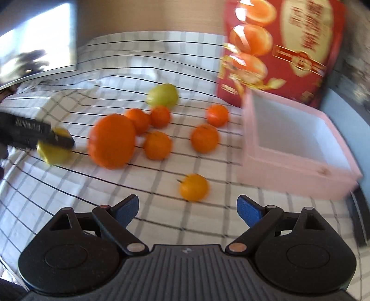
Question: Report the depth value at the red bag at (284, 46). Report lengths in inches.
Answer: 10.0 inches

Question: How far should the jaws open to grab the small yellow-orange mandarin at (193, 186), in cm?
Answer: 3.7 centimeters

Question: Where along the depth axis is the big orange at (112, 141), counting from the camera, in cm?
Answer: 20.5 centimeters

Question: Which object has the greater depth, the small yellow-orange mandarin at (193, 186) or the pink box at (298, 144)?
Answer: the pink box

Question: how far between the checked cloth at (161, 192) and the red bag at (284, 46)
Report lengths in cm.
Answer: 35.1 centimeters

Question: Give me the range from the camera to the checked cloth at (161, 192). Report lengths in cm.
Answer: 21.7 centimeters

